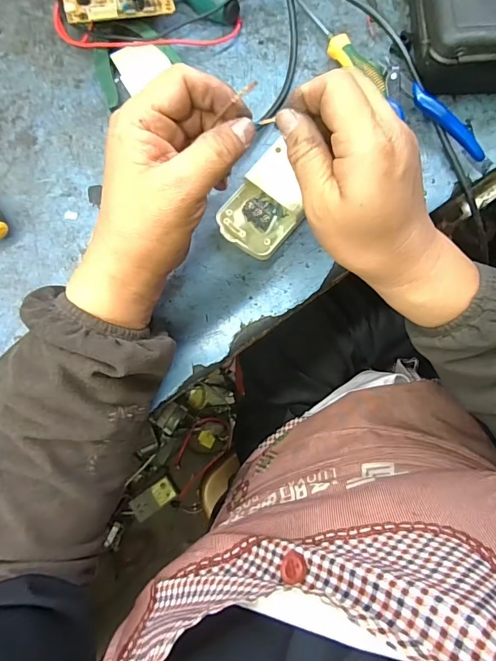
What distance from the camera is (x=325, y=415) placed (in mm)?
408

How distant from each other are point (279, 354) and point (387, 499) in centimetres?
23.4

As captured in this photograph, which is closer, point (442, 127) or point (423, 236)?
point (423, 236)

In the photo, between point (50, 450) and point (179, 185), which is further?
point (50, 450)

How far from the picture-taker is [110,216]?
253 mm

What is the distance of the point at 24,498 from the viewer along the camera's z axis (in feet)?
0.907

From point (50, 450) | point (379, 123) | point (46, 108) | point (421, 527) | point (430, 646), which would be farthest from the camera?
point (46, 108)

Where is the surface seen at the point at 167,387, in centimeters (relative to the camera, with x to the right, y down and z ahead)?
(-6.6, 4.5, 36.5)

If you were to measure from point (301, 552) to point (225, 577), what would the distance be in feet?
0.176

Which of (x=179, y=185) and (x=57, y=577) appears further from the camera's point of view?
(x=57, y=577)

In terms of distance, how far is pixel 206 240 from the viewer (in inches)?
14.84

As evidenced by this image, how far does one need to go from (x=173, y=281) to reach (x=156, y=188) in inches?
5.70

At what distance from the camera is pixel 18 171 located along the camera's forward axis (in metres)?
0.401

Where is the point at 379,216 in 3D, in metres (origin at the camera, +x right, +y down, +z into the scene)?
(0.076, -0.066, 0.226)

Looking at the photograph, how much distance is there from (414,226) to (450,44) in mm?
198

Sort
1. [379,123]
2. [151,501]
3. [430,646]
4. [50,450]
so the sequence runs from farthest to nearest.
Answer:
[151,501]
[50,450]
[379,123]
[430,646]

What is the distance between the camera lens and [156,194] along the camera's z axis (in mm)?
234

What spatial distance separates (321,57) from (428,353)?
0.309 m

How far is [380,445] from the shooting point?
364mm

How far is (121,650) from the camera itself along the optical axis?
0.244m

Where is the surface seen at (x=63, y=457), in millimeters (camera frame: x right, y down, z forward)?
(-114, 78, 284)

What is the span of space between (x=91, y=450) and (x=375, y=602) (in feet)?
0.636

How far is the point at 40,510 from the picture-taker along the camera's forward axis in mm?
281
